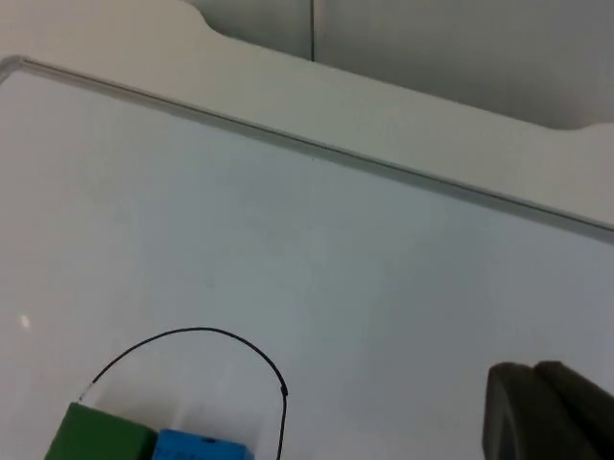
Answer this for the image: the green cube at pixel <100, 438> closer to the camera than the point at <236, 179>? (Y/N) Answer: Y
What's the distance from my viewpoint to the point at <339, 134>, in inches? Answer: Approximately 20.1 in.
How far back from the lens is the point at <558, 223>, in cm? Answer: 45.5 cm from the camera.
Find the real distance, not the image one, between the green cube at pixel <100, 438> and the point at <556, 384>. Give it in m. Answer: The distance is about 0.294 m.
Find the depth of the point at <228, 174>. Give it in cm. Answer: Looks like 48.6 cm.
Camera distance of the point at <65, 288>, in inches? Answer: The camera is 17.3 in from the point at <65, 288>.
